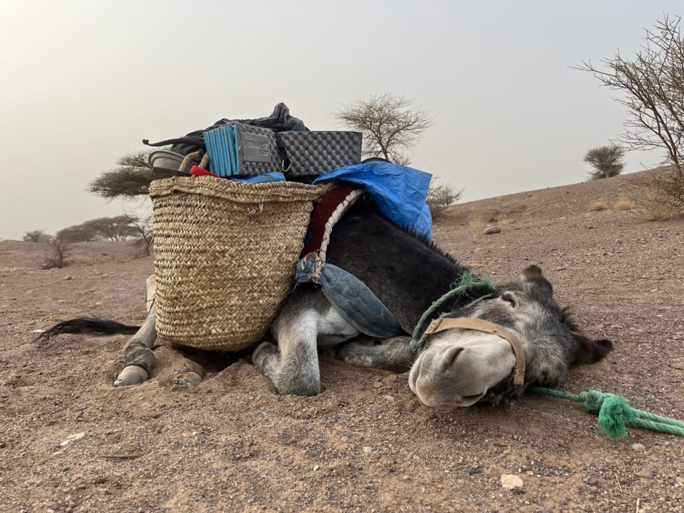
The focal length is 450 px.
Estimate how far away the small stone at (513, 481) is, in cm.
142.8
